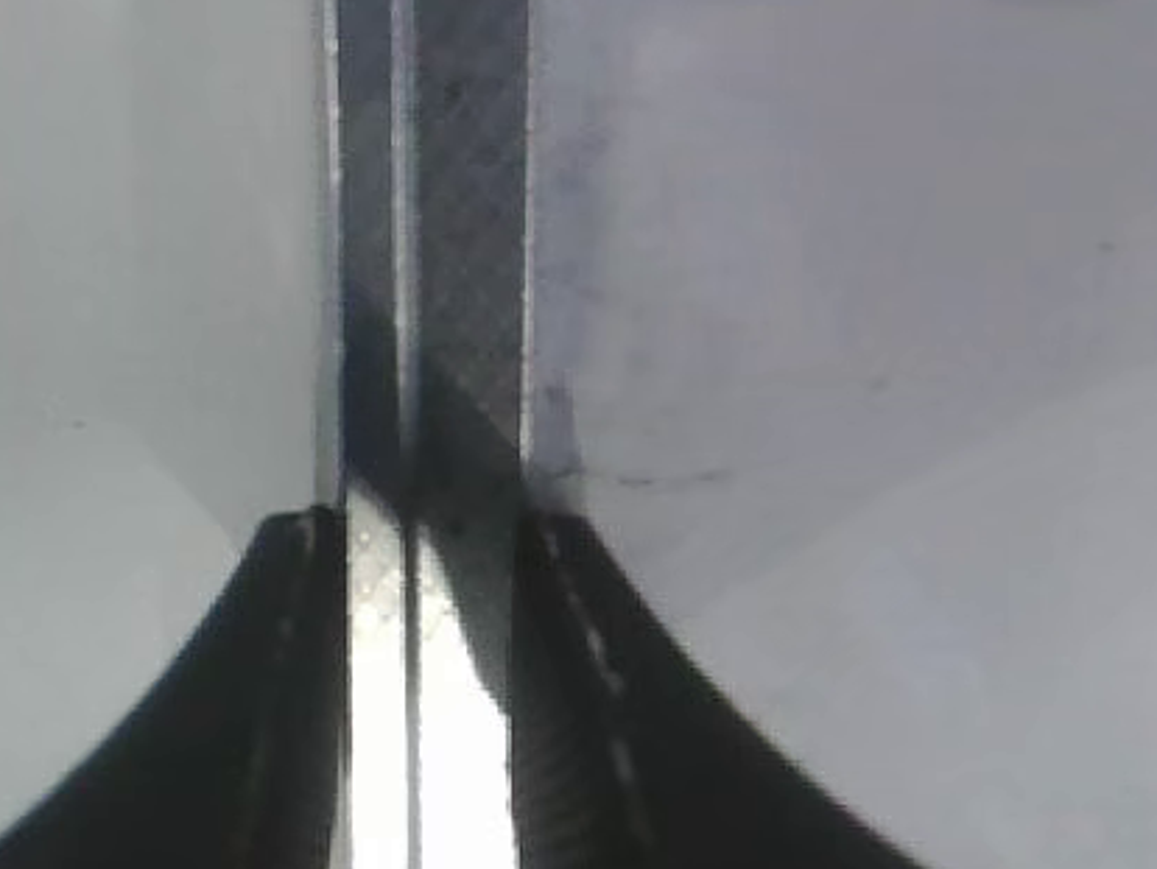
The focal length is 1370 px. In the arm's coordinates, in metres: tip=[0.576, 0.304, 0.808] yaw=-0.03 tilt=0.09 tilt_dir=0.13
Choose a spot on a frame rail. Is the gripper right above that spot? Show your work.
Frame rail: pixel (428, 48)
Going straight down, the gripper lands at: (424, 608)
Gap right in the picture ≈ 0.000 m
Gap up in the picture ≈ 0.050 m
Picture right, in the arm's axes = (cos(yaw), sin(yaw)) = (cos(-0.03), sin(-0.03)) = (1.000, -0.030)
Picture up, in the arm's axes = (-sin(yaw), cos(yaw)) = (0.030, 1.000)
Move = gap right · picture right + gap up · picture up = 0.000 · (1.000, -0.030) + 0.050 · (0.030, 1.000) = (0.002, 0.050) m
New position = tip + move = (0.576, 0.304) + (0.002, 0.050) = (0.578, 0.354) m
Length of the move = √(0.002² + 0.050²) = 0.050 m
Lined up (within 0.02 m)? 0.050 ≥ 0.02, so no
